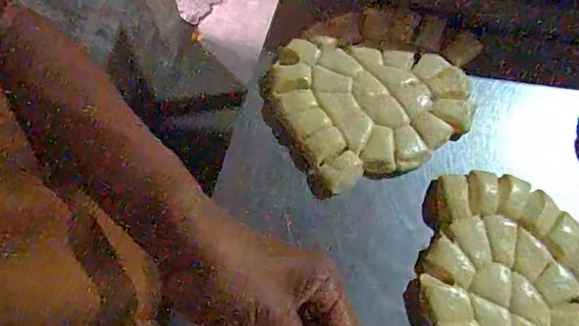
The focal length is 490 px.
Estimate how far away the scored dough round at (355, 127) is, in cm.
53.4
